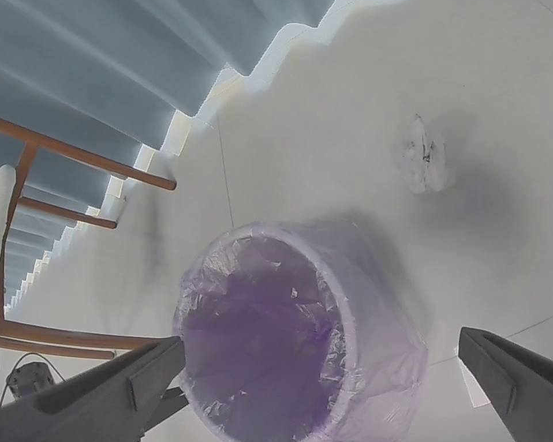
**Of point (52, 164) and point (486, 174), is the latter farther from the camera? (Y/N)**
N

**how far past point (229, 144) is point (164, 163), depth-wise**
16.3 cm

**Find the depth of point (71, 252).**
123.3 cm

**Point (235, 210) closer than point (510, 378)? (Y/N)**
N

